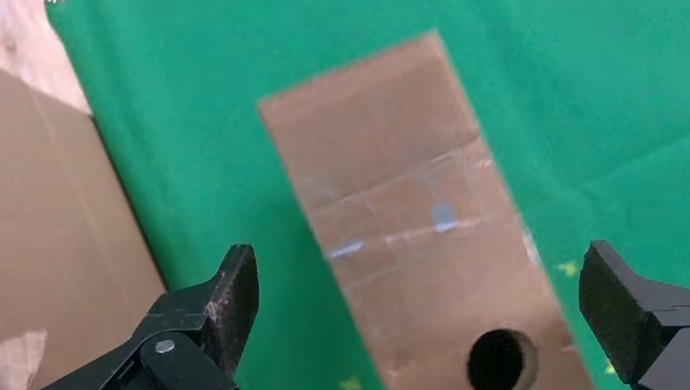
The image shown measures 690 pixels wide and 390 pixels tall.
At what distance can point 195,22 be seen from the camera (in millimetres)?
367

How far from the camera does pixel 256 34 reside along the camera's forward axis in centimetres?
36.8

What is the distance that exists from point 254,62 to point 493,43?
173 mm

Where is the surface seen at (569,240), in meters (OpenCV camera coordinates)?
(0.171, 0.035, 0.369)

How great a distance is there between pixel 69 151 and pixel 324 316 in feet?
0.635

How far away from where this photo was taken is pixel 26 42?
0.822 m

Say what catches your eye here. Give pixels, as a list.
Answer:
- box (403, 215)

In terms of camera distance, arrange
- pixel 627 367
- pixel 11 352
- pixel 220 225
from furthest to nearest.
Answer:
pixel 220 225 → pixel 11 352 → pixel 627 367

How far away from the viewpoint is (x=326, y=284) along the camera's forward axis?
1.199 ft

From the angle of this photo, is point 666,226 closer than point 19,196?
No

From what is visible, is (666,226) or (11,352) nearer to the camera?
(11,352)

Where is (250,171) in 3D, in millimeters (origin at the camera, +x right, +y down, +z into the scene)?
(-66, -16, 365)

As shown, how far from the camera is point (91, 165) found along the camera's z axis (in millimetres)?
334

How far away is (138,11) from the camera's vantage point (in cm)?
36.7

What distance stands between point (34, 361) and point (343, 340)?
20.7cm

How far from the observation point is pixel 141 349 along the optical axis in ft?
0.355

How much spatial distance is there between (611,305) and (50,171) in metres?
0.276

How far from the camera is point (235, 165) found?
1.199ft
